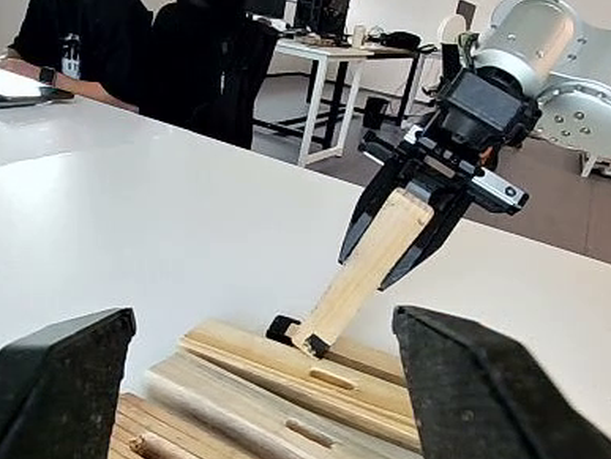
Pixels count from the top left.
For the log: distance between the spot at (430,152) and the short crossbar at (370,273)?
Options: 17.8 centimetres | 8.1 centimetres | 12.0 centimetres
8.1 centimetres
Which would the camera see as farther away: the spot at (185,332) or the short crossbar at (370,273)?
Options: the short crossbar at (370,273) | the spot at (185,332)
the spot at (185,332)
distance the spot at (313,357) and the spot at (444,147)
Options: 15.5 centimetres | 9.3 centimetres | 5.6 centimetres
15.5 centimetres
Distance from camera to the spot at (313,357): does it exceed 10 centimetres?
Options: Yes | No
Yes
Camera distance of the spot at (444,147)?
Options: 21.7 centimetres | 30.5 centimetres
30.5 centimetres
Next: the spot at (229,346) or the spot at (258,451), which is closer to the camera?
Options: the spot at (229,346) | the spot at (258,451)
the spot at (258,451)
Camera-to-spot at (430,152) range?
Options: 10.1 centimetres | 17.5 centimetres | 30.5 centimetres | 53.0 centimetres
30.5 centimetres
